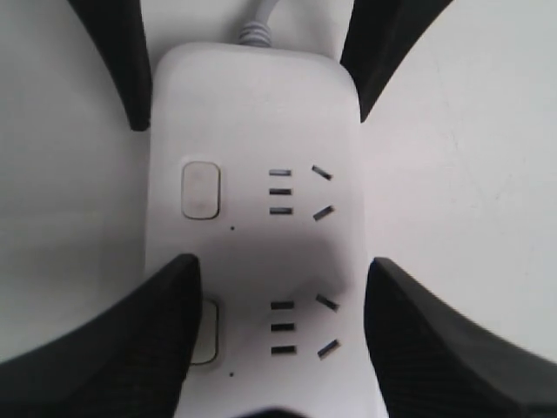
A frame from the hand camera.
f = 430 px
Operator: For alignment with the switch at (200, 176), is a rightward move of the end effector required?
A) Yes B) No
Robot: B
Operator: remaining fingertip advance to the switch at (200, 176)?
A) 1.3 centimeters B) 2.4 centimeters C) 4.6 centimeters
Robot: B
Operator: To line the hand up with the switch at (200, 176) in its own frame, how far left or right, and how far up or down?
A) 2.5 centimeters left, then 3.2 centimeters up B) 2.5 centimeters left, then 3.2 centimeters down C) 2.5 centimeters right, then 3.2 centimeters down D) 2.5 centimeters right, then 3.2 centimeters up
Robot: A
